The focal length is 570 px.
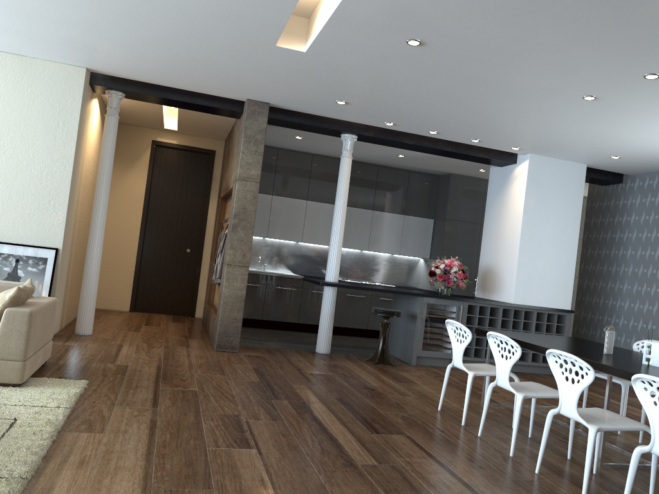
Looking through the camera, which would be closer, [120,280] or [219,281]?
[219,281]

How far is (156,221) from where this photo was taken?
938 cm

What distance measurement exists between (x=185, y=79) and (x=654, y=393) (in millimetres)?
5480

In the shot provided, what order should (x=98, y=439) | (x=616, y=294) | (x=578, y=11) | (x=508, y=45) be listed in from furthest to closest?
(x=616, y=294)
(x=508, y=45)
(x=578, y=11)
(x=98, y=439)

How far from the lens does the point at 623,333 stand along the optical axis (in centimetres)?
815

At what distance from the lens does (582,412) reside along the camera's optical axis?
12.0 feet

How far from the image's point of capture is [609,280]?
8547 mm

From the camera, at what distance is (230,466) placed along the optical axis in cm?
320

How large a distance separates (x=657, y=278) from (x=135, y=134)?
802 centimetres

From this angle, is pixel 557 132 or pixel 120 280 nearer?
pixel 557 132

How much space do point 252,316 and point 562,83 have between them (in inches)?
228

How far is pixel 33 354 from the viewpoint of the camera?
4.42m

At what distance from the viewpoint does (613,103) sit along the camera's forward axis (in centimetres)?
536

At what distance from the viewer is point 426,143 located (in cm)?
768

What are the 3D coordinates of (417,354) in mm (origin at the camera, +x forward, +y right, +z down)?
(7414, 1141, 1392)

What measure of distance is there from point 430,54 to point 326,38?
86cm

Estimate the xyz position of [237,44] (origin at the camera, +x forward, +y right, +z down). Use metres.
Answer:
(5.01, -0.81, -1.78)

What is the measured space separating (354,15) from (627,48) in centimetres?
199

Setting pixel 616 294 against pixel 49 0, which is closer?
pixel 49 0

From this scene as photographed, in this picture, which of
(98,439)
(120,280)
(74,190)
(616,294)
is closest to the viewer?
(98,439)

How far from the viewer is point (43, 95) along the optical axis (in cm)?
617

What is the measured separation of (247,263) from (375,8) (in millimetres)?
3593

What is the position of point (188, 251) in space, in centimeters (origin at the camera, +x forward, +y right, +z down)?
(951, -235, 8)
